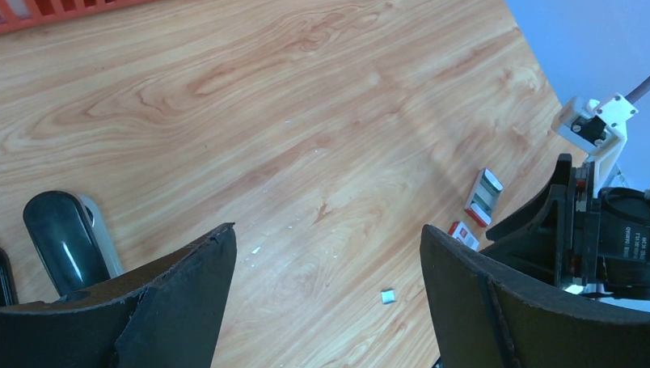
Operator: What's the camera depth reading for the point at x=378, y=154?
Robot: Its depth is about 392 millimetres.
Operator: What's the camera depth reading for the point at x=440, y=188?
Robot: Its depth is about 424 millimetres.
Operator: What's the camera depth reading for the point at x=322, y=148?
Robot: Its depth is about 359 millimetres.
